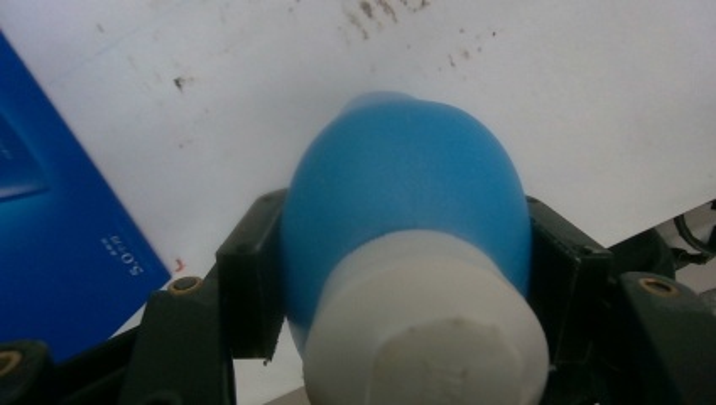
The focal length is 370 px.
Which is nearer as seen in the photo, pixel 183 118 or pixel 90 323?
pixel 90 323

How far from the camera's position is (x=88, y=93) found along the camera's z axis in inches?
9.77

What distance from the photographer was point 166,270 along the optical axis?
11.03 inches

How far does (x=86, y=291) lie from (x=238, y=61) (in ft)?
0.556

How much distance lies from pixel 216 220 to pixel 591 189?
28.2cm

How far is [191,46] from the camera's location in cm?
24.1

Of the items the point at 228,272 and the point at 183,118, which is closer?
the point at 228,272

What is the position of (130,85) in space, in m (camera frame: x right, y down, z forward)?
(-0.155, -0.080, 0.247)

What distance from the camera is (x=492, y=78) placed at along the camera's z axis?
25.0 centimetres

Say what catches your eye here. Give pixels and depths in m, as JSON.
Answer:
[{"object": "blue box", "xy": [58, 228], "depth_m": 0.212}]

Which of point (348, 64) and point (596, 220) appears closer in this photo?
point (348, 64)

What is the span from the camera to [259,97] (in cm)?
25.1

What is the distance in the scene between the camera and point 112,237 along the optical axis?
24.7 centimetres

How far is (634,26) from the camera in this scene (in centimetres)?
24.3

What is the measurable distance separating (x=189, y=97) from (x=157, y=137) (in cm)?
3.8

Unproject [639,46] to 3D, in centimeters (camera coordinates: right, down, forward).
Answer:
(19.0, -10.6, 24.7)

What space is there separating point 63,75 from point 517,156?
12.57 inches

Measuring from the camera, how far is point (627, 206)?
0.910ft
